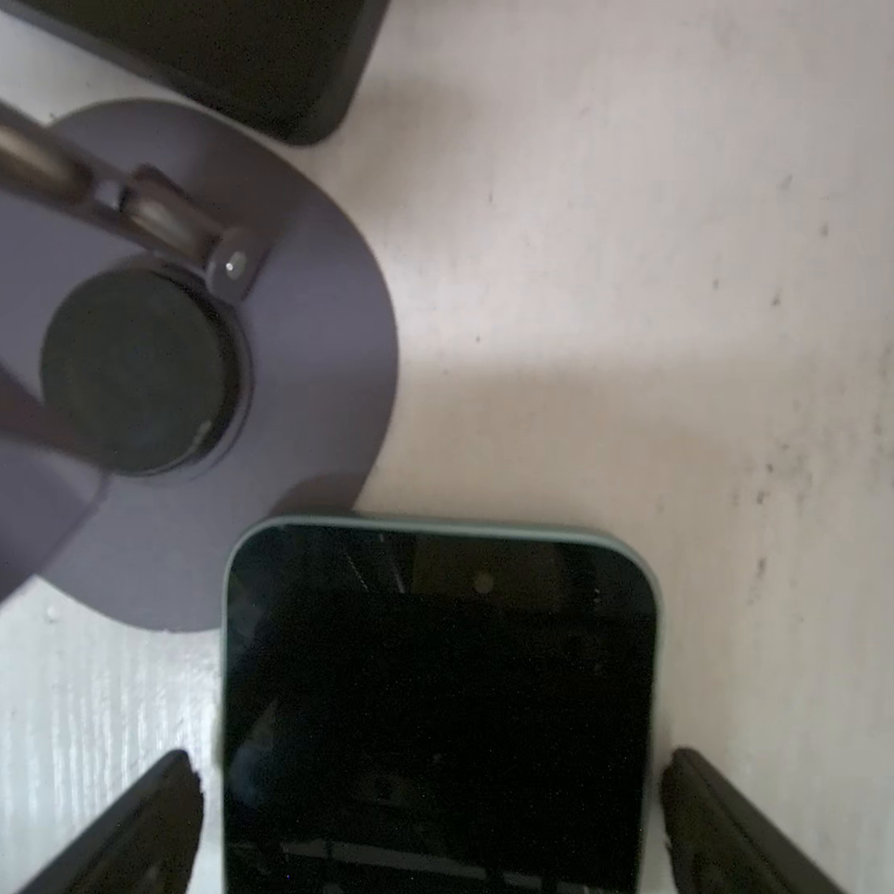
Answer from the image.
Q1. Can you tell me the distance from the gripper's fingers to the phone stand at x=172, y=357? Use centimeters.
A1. 8.2 centimeters

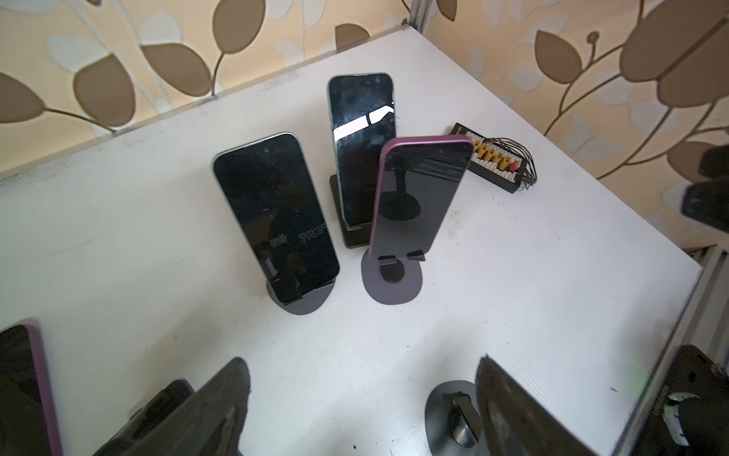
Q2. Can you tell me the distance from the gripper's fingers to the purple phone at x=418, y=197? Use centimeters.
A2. 15.3 centimeters

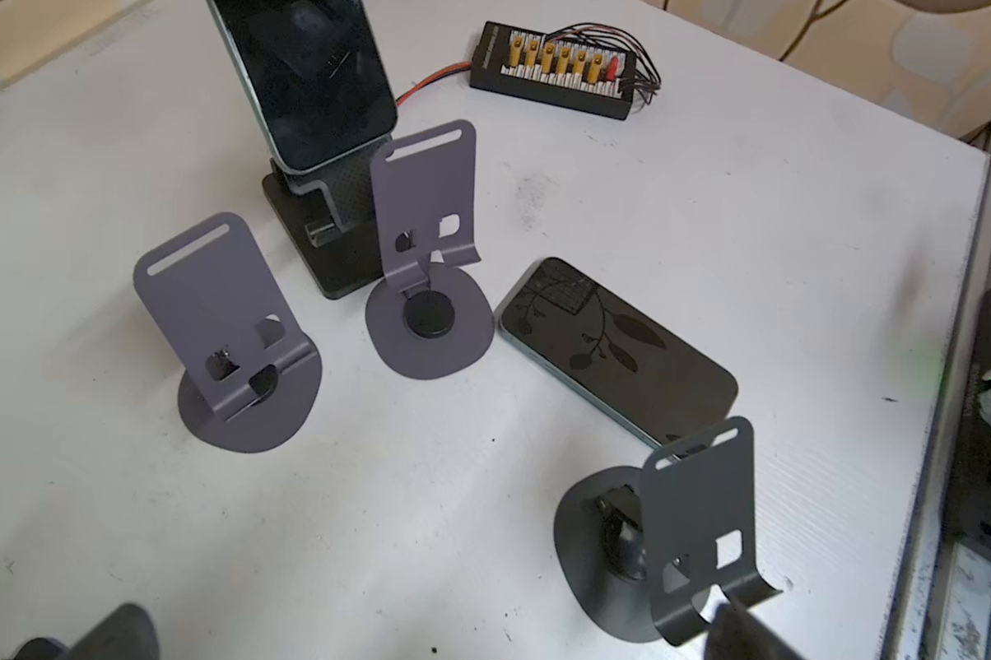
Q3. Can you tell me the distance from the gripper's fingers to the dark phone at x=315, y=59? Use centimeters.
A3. 25.2 centimeters

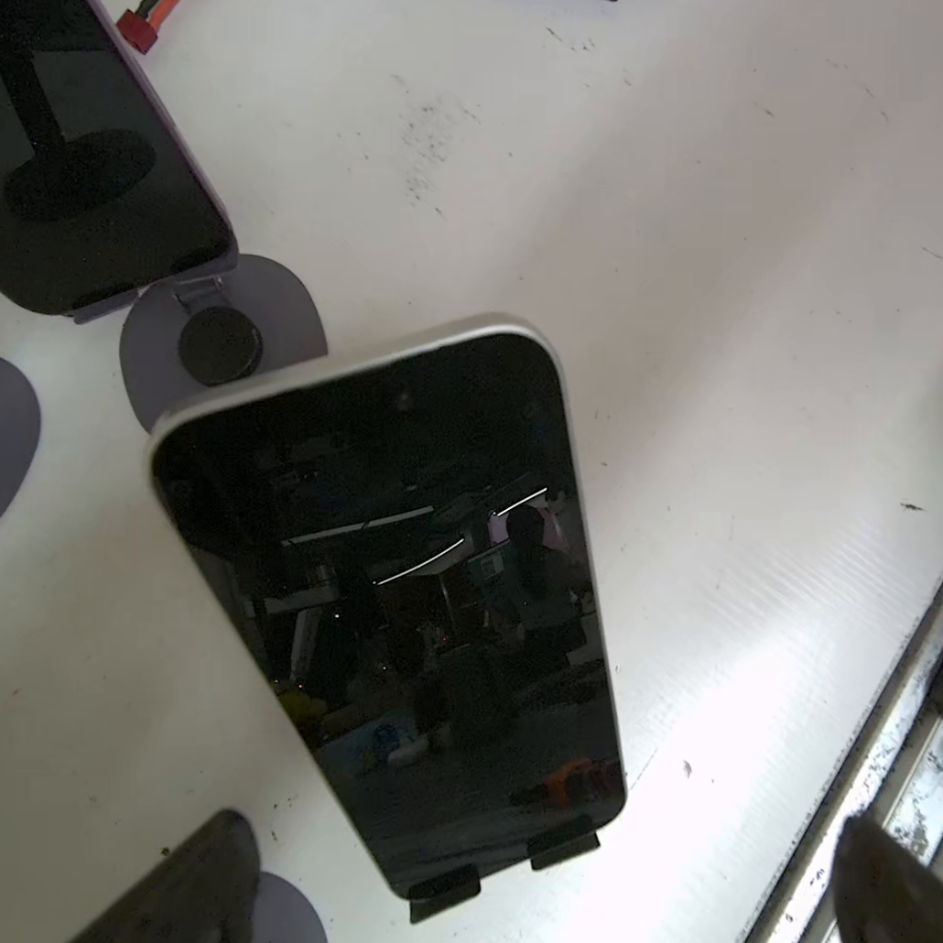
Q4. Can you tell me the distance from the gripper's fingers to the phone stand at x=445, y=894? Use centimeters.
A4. 10.0 centimeters

